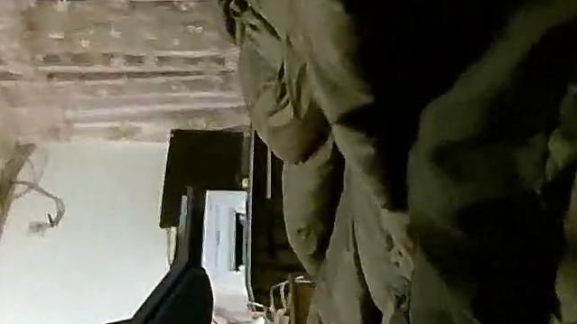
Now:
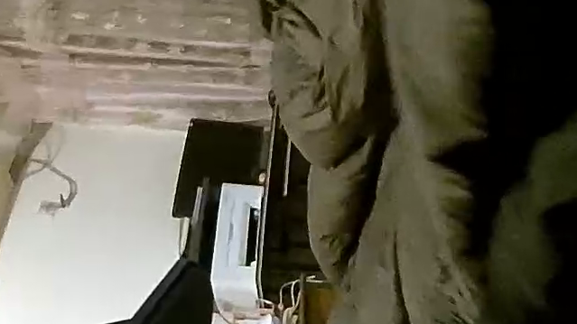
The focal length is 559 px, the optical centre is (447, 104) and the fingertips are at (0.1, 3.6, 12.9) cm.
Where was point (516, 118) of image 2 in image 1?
[401, 86]
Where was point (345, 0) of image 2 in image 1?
[297, 2]
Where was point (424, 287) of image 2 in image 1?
[377, 258]
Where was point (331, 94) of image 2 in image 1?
[292, 91]
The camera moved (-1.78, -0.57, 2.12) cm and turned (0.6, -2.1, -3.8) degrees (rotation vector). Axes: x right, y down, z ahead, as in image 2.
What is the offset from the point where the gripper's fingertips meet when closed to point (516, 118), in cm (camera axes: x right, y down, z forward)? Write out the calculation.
In image 1: (401, 86)
Lens distortion: small
Corrected for the turn = (401, 86) rotated by (-0.6, 2.1, 3.8) degrees = (423, 90)
Shift in x = 423 - 516 = -93 px
Pixels from centre = 423 - 447 = -24 px
Depth = (focal length * move right - pixels from centre * move ahead) / shift = (559 * (-1.78) - (-24) * 2.12) / (-93) = (-995.02 - (-50.88)) / (-93) = -944.14 / (-93) = 10.2 cm
Right of the camera = (x - centre x) * depth / focal length = (516 - 447) * 10.2 / 559 = 1.3 cm
Down from the camera = (y - centre y) * depth / focal length = (118 - 104) * 10.2 / 559 = 0.3 cm
Offset = (right, down, depth) - fingertips = (1.3, 0.3, 10.2) - (0.1, 3.6, 12.9) = (1.2, -3.3, -2.7) cm
If I closed now, would that point be between the fingertips? no
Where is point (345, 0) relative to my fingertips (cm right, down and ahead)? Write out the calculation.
In image 1: (297, 2)
Lens distortion: too large to triangulate
Depth by eye ~ 34.8 cm
Right of the camera ~ -6.5 cm
Down from the camera ~ -6.6 cm
Offset = (right, down, depth) - fingertips = (-6.5, -6.6, 34.8) - (0.1, 3.6, 12.9) = (-6.6, -10.2, 21.9) cm
If I closed now, would that point be between the fingertips? no
